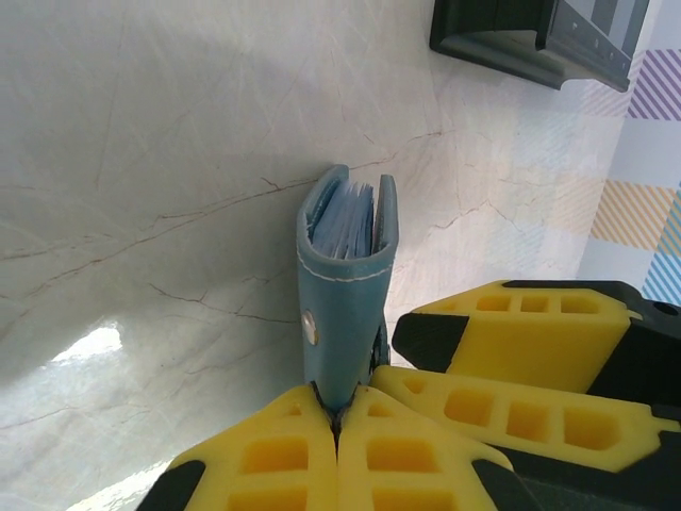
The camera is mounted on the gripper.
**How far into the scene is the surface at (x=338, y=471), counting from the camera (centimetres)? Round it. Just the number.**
6

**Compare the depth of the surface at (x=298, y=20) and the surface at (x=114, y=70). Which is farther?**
surface at (x=298, y=20)

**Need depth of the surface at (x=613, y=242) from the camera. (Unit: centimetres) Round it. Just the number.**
61

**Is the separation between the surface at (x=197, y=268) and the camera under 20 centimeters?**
Yes

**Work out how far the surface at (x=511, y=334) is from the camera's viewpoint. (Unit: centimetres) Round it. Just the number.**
12

